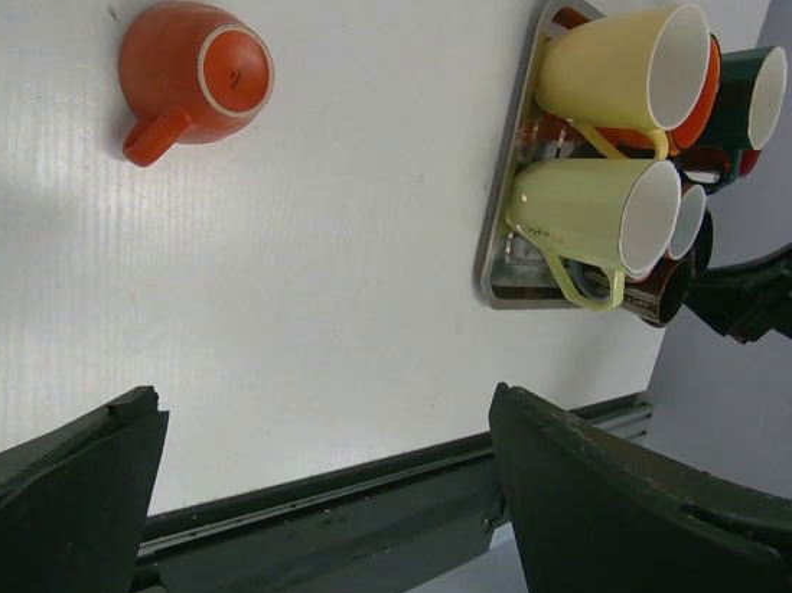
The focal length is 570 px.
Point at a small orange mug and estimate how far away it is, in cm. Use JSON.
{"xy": [194, 67], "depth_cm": 23.2}
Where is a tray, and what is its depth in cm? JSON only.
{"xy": [514, 280], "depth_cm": 52.0}
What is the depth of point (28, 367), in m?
0.275
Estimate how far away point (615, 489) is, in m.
0.083
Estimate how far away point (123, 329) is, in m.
0.300
